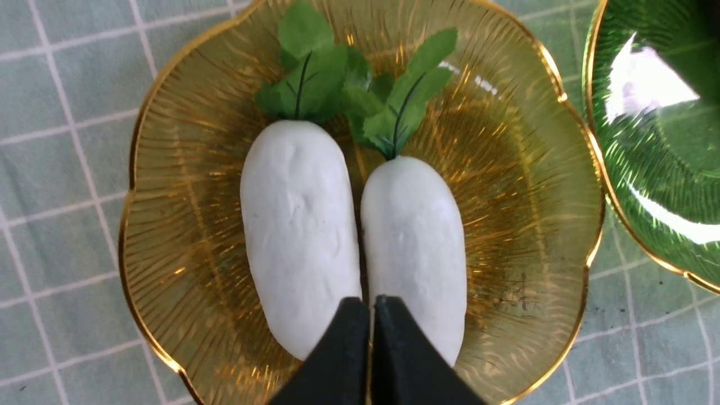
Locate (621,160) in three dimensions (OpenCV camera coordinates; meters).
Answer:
(0.150, -0.028, 0.296)

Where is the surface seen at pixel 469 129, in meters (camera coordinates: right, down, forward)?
(0.061, -0.046, 0.292)

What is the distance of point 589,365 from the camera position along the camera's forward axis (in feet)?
1.055

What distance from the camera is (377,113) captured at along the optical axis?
0.840 ft

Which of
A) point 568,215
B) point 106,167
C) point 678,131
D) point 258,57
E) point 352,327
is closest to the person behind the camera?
point 352,327

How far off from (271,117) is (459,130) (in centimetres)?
10.6

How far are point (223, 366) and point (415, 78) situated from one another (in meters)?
0.175

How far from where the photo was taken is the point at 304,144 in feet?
0.776

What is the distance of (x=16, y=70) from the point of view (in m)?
0.258

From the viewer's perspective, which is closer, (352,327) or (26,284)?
(352,327)

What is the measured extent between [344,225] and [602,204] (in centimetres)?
14.3

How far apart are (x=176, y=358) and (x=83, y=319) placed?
66mm

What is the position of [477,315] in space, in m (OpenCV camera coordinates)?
(0.068, 0.063, 0.299)

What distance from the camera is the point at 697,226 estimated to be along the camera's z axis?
319 mm

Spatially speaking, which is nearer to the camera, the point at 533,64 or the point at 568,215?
the point at 533,64

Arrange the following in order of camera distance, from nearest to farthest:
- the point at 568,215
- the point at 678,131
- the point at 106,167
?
the point at 106,167 → the point at 568,215 → the point at 678,131

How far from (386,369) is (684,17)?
0.324 m

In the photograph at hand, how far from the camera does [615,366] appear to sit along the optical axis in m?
0.325

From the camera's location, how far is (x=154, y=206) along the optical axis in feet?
0.805

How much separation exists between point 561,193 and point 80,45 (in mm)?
269

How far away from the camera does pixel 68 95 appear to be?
262 mm

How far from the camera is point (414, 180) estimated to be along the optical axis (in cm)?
24.5
